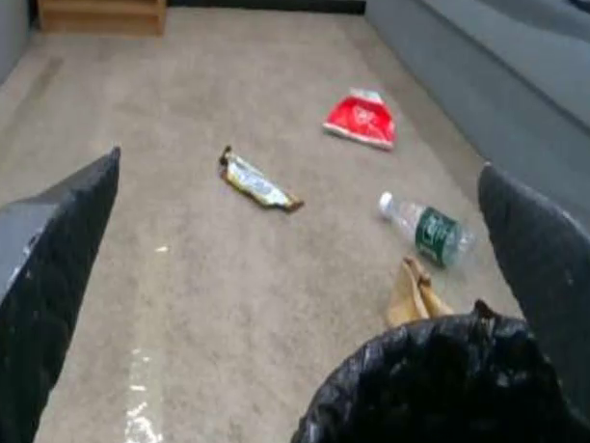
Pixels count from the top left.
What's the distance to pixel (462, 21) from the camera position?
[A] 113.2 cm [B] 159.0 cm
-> A
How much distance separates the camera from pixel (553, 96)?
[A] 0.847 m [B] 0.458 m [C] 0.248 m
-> A
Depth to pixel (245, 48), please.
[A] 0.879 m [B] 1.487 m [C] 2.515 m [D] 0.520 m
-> B
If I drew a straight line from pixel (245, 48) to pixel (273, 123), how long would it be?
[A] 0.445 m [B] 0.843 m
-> A
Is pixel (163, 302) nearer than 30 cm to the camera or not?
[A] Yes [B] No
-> B
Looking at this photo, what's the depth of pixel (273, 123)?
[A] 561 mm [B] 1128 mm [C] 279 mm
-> B
